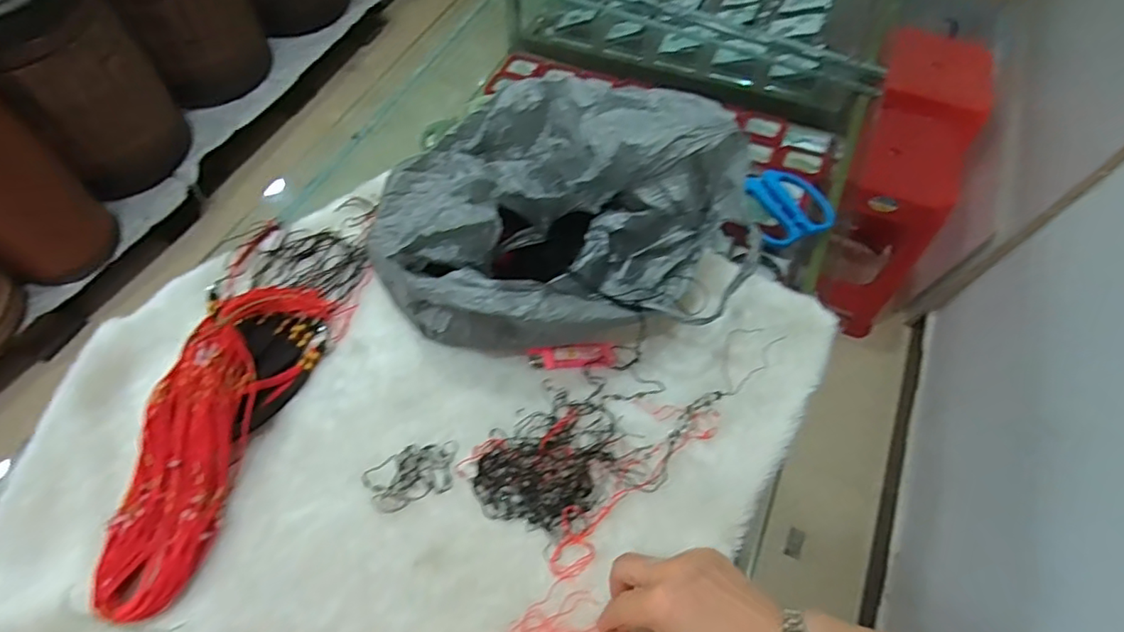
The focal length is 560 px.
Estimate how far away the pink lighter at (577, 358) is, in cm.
51.9
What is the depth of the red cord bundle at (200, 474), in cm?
45.9
